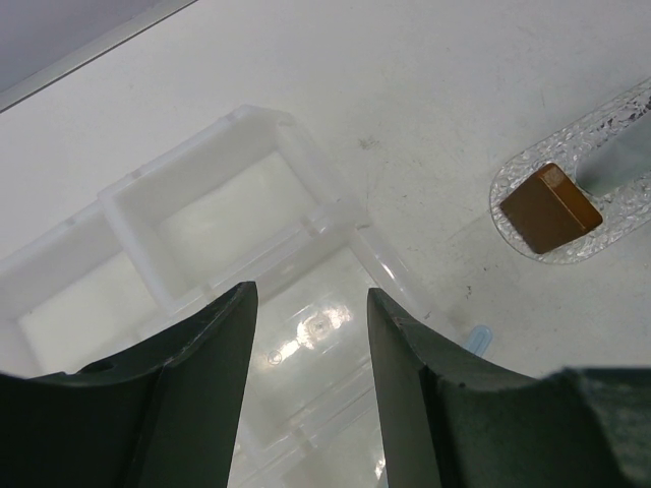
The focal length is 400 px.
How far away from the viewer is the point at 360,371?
13.75 inches

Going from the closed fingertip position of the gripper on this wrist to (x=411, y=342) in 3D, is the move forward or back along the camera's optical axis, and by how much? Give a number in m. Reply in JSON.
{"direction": "back", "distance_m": 0.059}

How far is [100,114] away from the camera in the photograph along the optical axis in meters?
0.424

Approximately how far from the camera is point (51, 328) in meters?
0.375

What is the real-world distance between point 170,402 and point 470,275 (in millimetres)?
341

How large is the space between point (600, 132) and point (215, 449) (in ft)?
1.488

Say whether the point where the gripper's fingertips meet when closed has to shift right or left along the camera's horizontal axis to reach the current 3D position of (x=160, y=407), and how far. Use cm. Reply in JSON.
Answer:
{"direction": "left", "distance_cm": 2.2}

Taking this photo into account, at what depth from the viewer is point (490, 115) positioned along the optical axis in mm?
405

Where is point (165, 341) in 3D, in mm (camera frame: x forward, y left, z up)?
(91, 36, -21)

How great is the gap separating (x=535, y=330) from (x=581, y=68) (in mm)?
279

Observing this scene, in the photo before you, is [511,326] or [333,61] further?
[333,61]

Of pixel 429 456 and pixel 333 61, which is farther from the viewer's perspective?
pixel 333 61

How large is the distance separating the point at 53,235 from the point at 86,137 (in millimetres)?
154

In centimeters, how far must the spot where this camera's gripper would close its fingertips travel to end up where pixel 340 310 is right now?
22.1

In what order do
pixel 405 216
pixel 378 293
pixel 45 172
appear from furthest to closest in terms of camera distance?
pixel 45 172 → pixel 405 216 → pixel 378 293

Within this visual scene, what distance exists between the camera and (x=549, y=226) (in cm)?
32.2

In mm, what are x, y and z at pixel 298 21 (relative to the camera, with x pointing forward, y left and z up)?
(441, 27, 252)

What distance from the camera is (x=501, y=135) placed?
40.0 cm

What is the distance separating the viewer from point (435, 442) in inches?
2.34

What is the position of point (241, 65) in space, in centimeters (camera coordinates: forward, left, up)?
(43.1, 8.9, 19.8)

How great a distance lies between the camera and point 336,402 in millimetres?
276

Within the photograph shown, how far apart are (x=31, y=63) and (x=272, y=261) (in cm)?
38.8

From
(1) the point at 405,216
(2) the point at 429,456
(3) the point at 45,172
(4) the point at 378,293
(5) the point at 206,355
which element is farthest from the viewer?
(3) the point at 45,172

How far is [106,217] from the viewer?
0.313 meters

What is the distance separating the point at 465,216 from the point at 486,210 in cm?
2.1

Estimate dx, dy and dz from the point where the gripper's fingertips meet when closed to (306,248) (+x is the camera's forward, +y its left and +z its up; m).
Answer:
(0.166, 0.008, 0.017)

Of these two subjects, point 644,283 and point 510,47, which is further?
point 510,47
